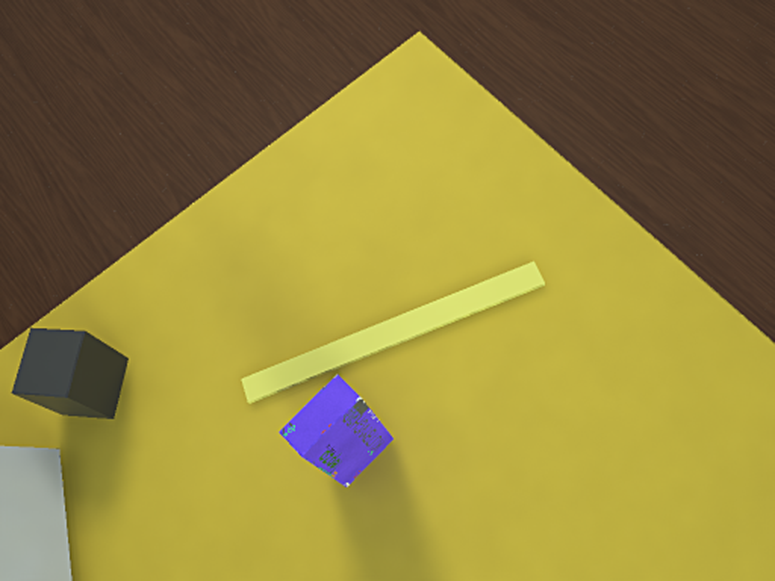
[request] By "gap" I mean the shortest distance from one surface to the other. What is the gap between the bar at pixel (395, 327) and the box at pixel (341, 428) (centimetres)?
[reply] about 4.7cm
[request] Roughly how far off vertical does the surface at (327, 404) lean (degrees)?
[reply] about 90 deg
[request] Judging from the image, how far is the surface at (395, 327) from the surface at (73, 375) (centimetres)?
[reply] about 23.1cm
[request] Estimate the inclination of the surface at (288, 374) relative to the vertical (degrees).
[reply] about 90 deg
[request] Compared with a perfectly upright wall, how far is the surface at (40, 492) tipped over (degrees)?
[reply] about 25 deg
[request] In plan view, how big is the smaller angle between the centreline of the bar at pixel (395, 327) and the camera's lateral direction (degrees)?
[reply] about 20 deg
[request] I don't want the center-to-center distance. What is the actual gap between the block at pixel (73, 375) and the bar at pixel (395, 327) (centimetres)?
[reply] about 9.8cm
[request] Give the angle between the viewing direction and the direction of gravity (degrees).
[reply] about 25 deg
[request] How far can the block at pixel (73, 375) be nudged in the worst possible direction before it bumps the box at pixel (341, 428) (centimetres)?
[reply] about 17.4cm
